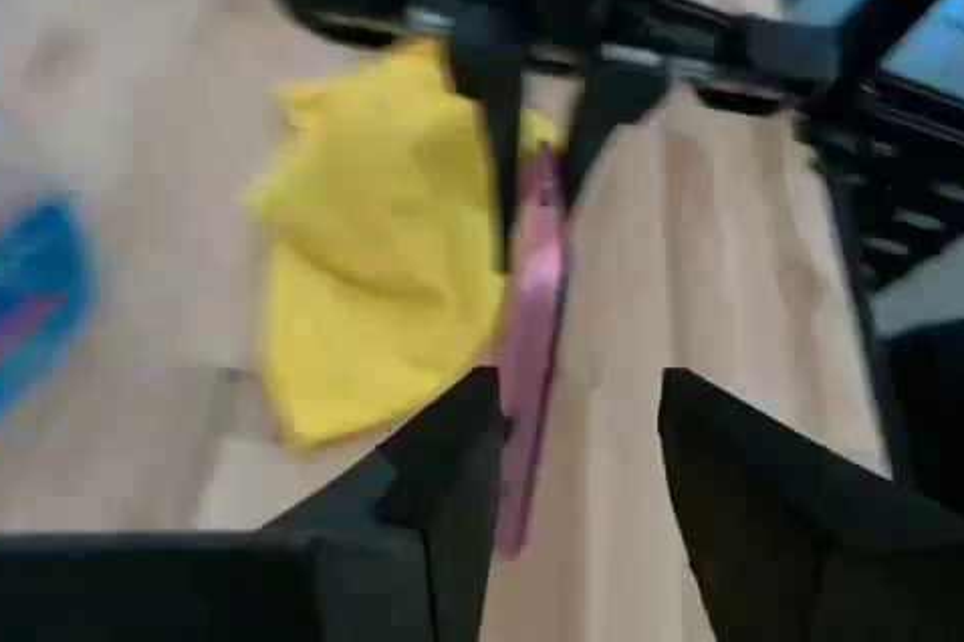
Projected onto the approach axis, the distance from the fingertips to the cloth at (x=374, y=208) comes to 0.22 metres.
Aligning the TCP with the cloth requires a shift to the left.
